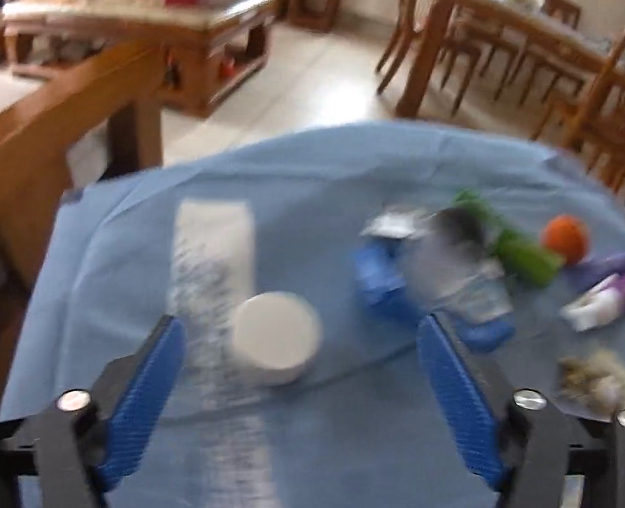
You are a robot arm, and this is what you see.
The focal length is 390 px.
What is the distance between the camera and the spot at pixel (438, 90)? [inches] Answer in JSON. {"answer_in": 90.8}
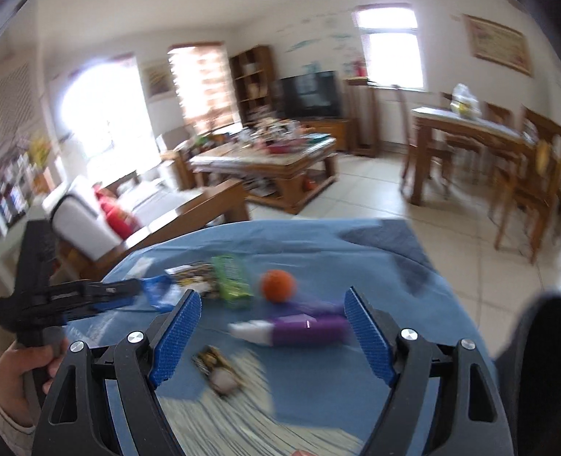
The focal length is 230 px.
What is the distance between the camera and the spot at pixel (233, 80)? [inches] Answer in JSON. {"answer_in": 141.5}
